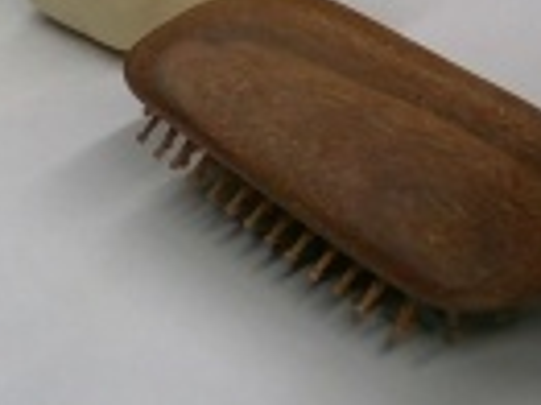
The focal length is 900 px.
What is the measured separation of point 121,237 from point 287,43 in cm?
7.4

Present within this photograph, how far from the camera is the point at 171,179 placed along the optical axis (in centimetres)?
28.5

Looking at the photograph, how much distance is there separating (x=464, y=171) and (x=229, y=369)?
7.4cm

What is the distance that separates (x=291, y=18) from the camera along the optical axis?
0.862 ft

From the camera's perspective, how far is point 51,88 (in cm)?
32.5

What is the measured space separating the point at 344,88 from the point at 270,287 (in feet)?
0.188

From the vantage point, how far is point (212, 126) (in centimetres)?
23.5

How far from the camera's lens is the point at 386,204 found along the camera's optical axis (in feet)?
0.717

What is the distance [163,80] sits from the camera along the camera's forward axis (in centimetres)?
24.5

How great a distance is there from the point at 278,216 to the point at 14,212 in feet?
0.262

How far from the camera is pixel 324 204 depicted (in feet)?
0.723

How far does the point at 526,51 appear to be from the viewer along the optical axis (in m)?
0.361

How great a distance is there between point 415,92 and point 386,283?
50 mm

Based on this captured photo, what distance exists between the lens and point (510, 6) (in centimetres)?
39.2

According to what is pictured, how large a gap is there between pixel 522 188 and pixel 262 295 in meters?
0.072

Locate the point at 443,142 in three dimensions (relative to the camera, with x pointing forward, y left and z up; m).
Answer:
(0.231, -0.042, 0.015)

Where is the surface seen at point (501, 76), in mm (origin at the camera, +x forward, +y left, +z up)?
(345, -83, 47)

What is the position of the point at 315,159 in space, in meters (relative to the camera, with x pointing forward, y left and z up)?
(0.227, -0.010, 0.011)
